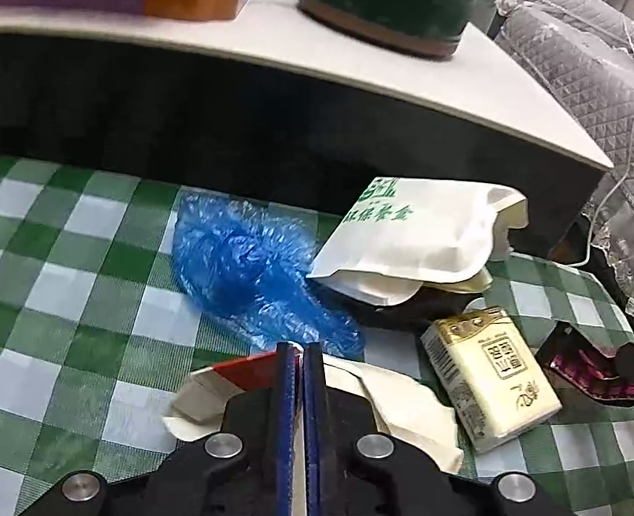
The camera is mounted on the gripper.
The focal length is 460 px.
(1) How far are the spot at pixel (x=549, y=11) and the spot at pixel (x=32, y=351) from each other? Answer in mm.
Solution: 1788mm
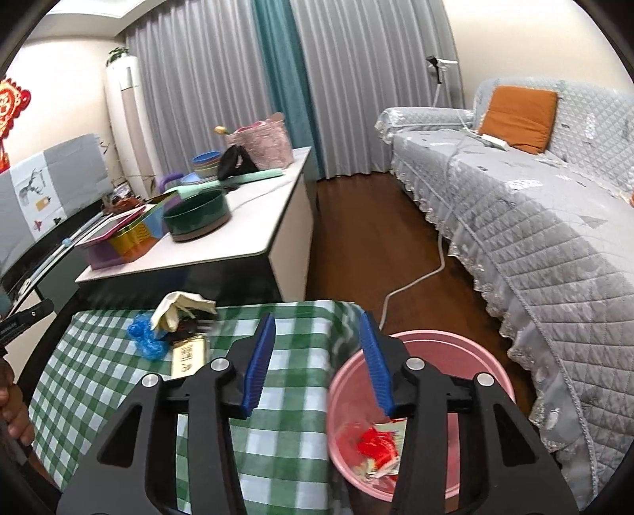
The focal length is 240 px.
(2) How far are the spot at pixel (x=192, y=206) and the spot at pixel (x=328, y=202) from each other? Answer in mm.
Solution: 1235mm
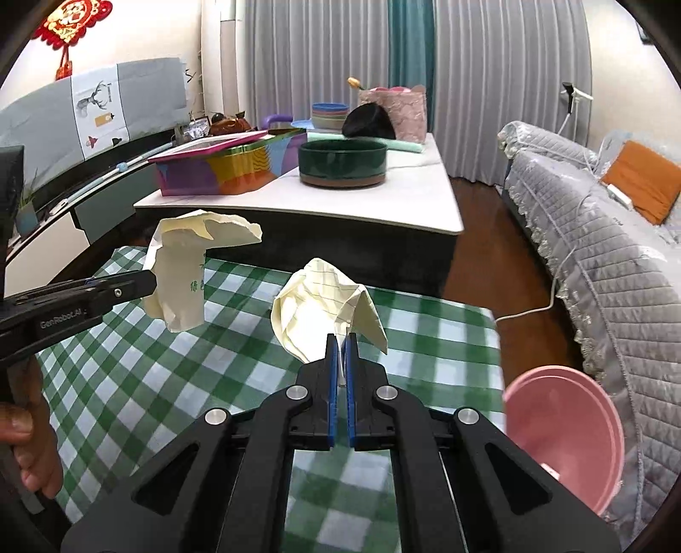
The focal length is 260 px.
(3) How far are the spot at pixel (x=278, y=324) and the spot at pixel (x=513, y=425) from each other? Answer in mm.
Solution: 423mm
